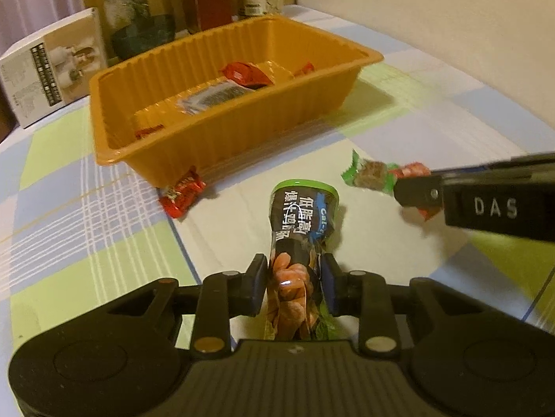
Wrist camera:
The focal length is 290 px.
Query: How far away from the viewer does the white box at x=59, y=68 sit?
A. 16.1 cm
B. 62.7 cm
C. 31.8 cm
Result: C
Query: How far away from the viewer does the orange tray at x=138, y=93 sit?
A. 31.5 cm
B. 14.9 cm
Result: A
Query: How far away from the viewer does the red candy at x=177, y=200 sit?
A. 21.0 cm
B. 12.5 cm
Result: A
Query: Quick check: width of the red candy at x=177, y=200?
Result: 2.0 cm
